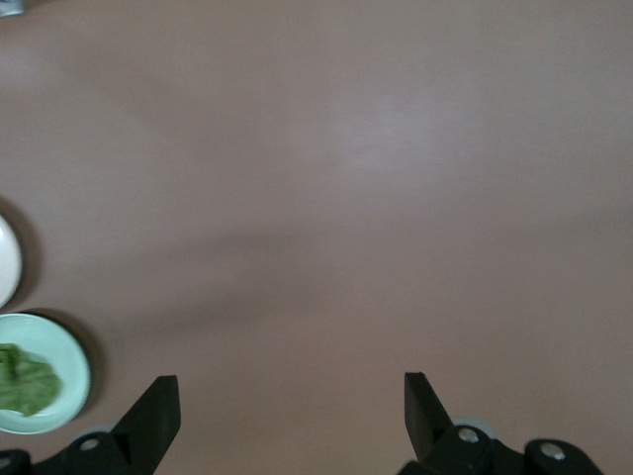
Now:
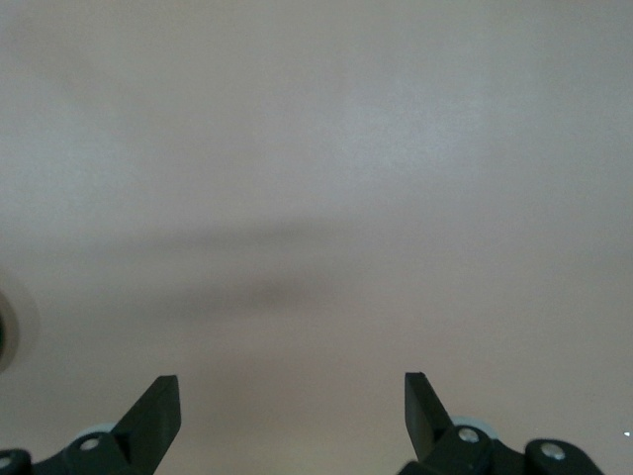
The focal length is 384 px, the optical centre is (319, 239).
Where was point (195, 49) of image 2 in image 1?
[273, 62]
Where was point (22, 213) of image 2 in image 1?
[103, 244]
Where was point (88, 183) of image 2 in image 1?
[171, 206]
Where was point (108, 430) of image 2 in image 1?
on the gripper
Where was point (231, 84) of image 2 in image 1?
[312, 93]
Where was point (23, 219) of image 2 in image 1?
[104, 250]
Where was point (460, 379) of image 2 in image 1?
[556, 360]
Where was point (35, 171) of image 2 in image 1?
[114, 200]
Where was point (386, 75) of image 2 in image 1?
[464, 71]
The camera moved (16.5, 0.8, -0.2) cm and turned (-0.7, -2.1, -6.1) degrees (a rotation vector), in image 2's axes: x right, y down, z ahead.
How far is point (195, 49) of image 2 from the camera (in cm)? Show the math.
In image 1: (273, 62)
Lens distortion: small
Without the rotation = (273, 62) rotated by (0.7, 2.1, 6.1) degrees = (306, 54)
Disparity in x = 306 − 195 = 111 px
Pixels from centre = 306 − 319 = -13 px
Depth = (focal length × move right − pixels from centre × move ahead) ÷ disparity = (384 × 16.5 − (-13) × (-0.2)) ÷ 111 = (6336 − 2.6) ÷ 111 = 6333.4 ÷ 111 = 57.1 cm
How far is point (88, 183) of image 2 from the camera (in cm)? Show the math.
In image 1: (171, 206)
Lens distortion: small
Without the rotation = (171, 206) rotated by (0.7, 2.1, 6.1) degrees = (191, 187)
Disparity in x = 191 − 88 = 103 px
Pixels from centre = 191 − 319 = -128 px
Depth = (focal length × move right − pixels from centre × move ahead) ÷ disparity = (384 × 16.5 − (-128) × (-0.2)) ÷ 103 = (6336 − 25.6) ÷ 103 = 6310.4 ÷ 103 = 61.3 cm
